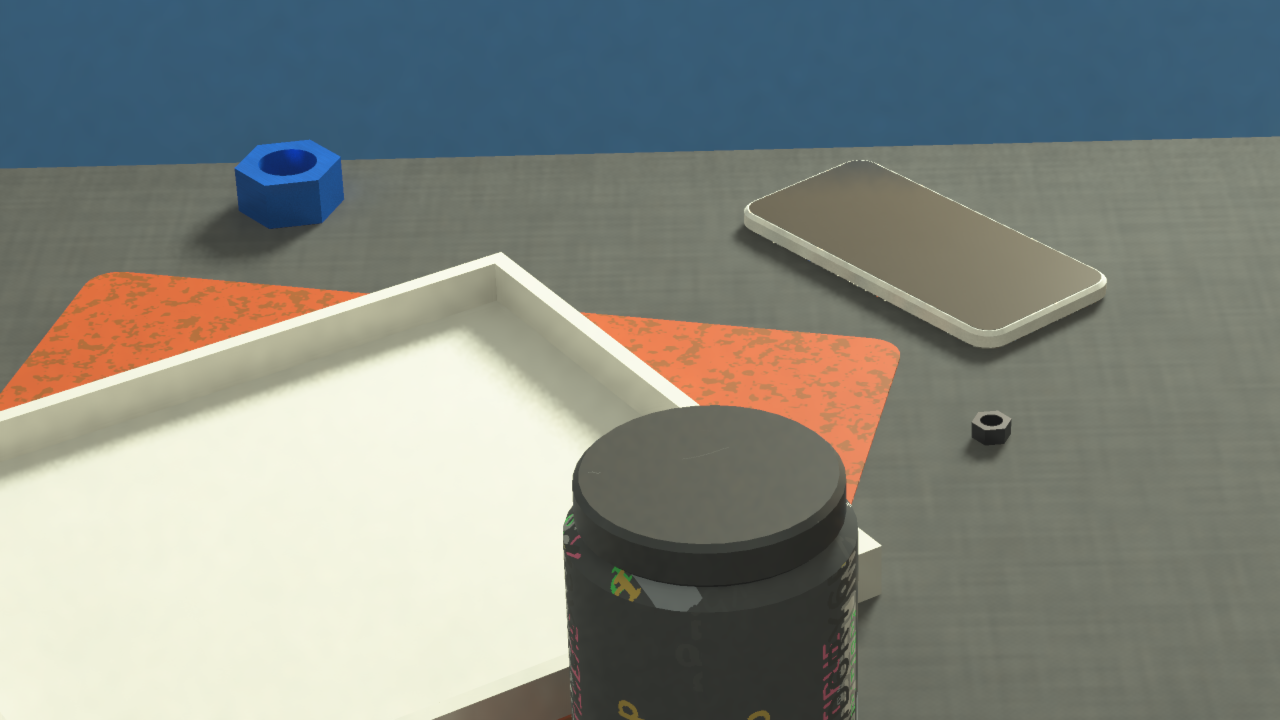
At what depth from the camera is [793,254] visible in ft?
4.437

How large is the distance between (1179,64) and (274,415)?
0.656 m

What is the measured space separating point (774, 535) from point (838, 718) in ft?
0.251

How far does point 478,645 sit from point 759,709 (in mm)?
160

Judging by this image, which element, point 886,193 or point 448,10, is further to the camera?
point 448,10

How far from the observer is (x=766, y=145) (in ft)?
5.746

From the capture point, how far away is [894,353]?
1279 millimetres

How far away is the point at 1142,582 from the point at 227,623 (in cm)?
31.2

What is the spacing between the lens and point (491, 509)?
1.188 m

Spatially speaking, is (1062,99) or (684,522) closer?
(684,522)

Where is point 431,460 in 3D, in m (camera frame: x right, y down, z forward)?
(-0.076, 0.037, 1.218)

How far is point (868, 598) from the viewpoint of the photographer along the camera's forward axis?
1137 millimetres

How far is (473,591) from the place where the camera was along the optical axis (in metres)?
1.143

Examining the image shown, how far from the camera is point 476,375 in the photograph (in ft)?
4.167

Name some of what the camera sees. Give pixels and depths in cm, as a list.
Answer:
- phone [926,253]: 133.2 cm

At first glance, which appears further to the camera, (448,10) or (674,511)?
(448,10)

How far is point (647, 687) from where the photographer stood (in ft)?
3.222

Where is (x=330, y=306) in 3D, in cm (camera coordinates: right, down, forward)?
(-11.9, -2.1, 128.6)
